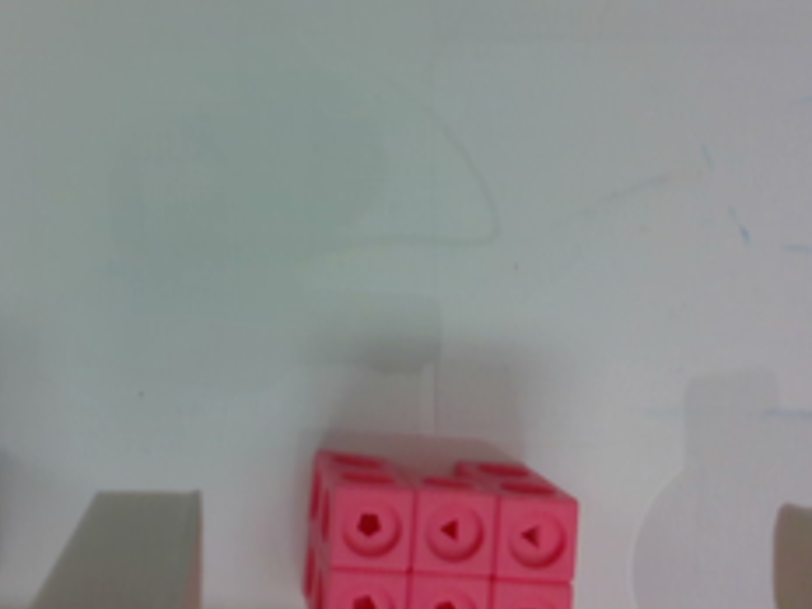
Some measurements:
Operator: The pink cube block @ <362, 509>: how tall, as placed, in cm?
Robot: 3.9
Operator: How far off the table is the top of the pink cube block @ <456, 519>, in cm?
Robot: 3.9
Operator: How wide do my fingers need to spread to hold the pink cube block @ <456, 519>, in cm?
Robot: 1.8
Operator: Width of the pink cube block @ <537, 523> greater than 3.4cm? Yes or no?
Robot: no
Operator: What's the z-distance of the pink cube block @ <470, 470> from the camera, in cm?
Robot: 28.3
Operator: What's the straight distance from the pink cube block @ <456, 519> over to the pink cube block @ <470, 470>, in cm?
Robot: 2.9
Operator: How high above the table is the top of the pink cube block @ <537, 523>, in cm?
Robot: 3.9
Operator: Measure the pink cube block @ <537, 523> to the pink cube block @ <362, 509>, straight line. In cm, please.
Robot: 4.2
